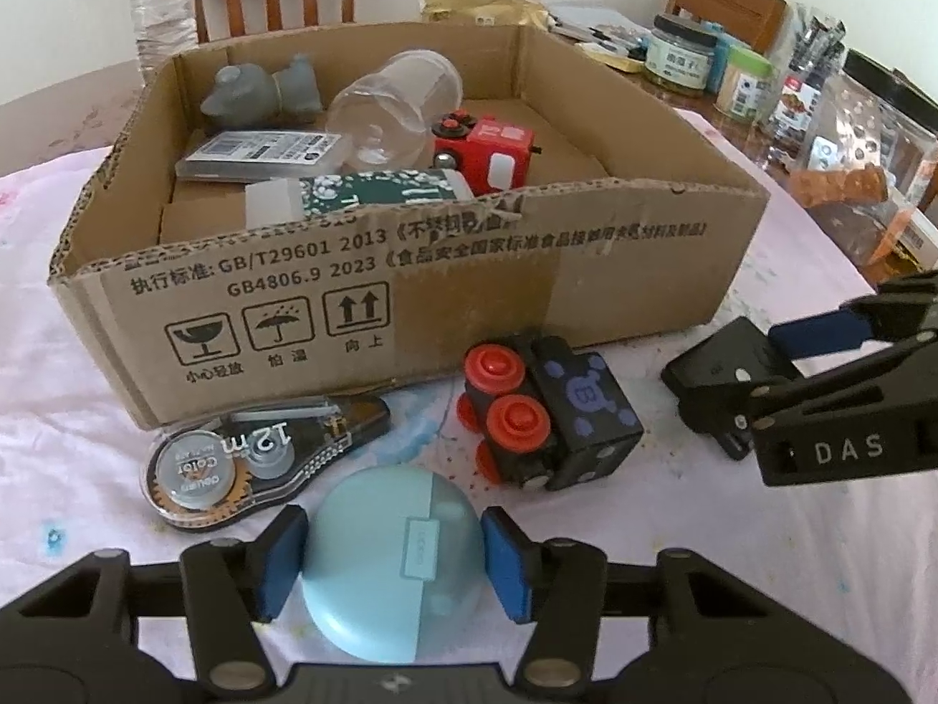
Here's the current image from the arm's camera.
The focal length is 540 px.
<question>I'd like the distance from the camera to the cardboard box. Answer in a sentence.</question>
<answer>I'd estimate 16 centimetres.</answer>
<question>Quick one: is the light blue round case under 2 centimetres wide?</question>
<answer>Nope.</answer>
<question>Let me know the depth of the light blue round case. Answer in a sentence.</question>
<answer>I'd estimate 13 centimetres.</answer>
